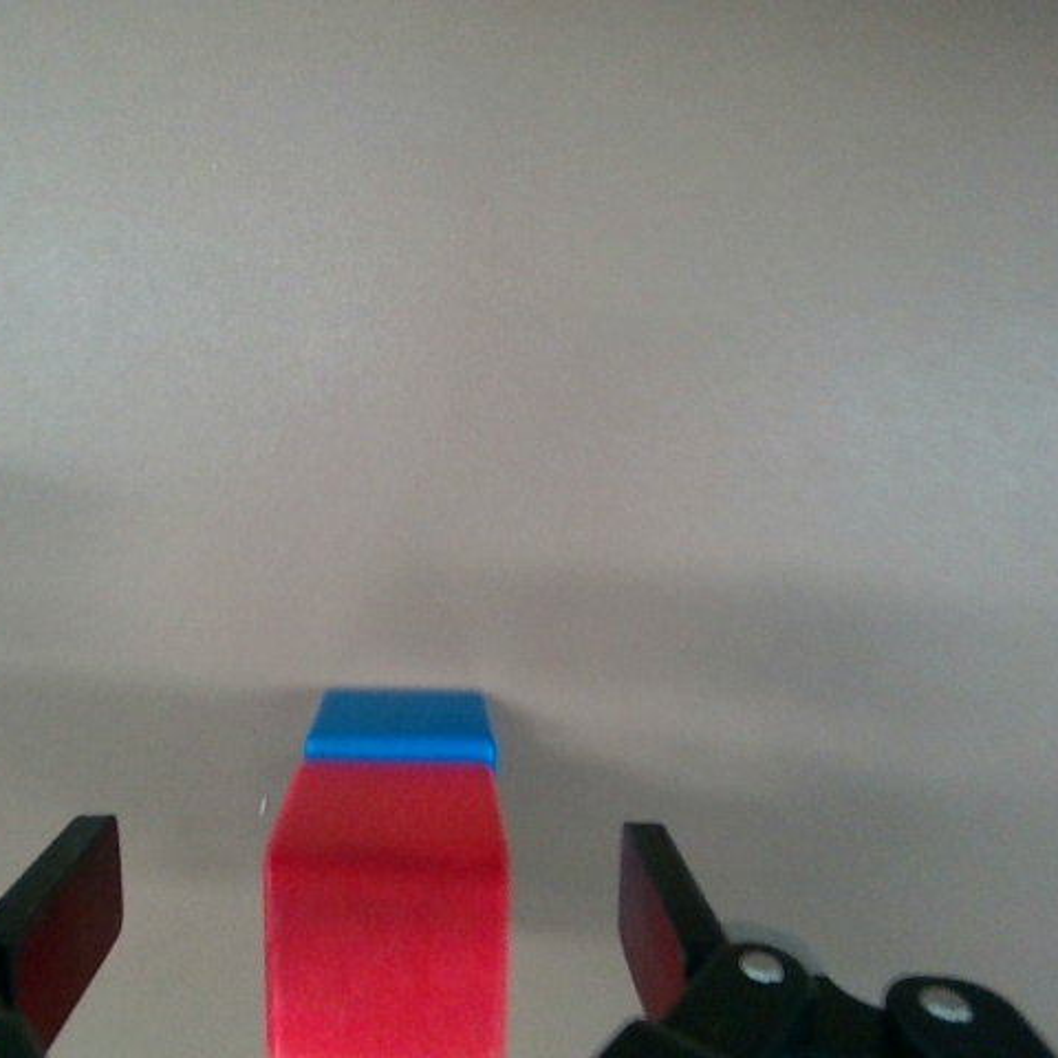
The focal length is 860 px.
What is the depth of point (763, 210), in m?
0.253
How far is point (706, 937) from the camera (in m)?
0.114
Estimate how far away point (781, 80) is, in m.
0.249
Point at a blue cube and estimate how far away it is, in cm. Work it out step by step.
Position in the image: (402, 728)
Opposite edges: (315, 721), (493, 730)
Size in the image = sqrt((493 - 315)**2 + (730 - 721)**2) = 178 px
Actual size ~ 4.9 cm
Distance = focal length * actual size / size in the image = 860 * 4.9 / 178 = 23.7 cm
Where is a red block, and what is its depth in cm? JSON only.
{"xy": [389, 929], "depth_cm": 16.7}
